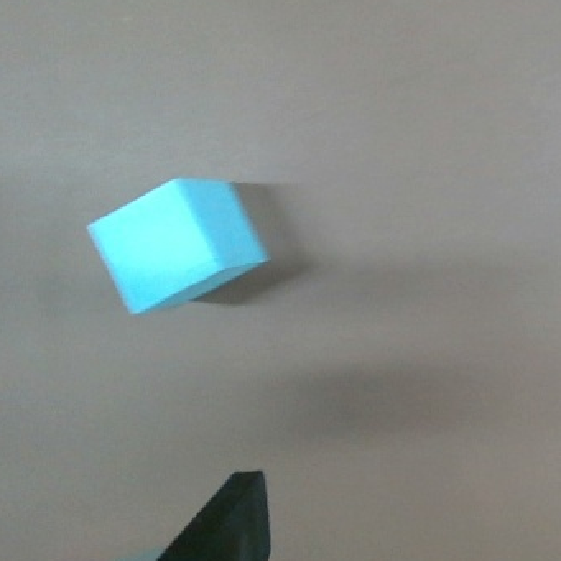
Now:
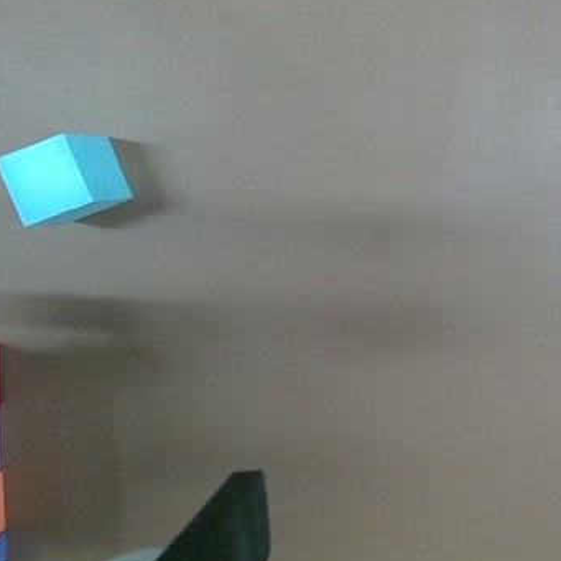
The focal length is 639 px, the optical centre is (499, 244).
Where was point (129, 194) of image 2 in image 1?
[261, 256]
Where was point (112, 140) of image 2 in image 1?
[236, 185]
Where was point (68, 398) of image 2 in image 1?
hidden
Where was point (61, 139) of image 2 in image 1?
[172, 188]
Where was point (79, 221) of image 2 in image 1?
[201, 299]
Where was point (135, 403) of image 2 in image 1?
[288, 542]
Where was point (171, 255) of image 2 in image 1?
[323, 334]
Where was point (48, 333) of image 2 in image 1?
[169, 453]
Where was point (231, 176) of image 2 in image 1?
[395, 217]
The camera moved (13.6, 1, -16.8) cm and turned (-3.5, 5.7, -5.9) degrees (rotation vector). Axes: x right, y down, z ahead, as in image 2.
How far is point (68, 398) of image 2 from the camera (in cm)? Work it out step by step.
In image 1: hidden, so can't triangulate
Depth ≈ 59.2 cm
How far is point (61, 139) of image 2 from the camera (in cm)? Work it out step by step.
In image 1: (172, 188)
Lens distortion: small
Corrected for the turn = (172, 188) rotated by (3.5, -5.7, 5.9) degrees = (94, 105)
Shift in y = 105 - 139 = -34 px
Pixels from centre = 105 - 244 = -139 px
Depth = (focal length × move down - pixels from centre × move ahead) / shift = (639 × 1 - (-139) × (-16.8)) / (-34) = (639 - 2335.2) / (-34) = -1696.2 / (-34) = 49.9 cm
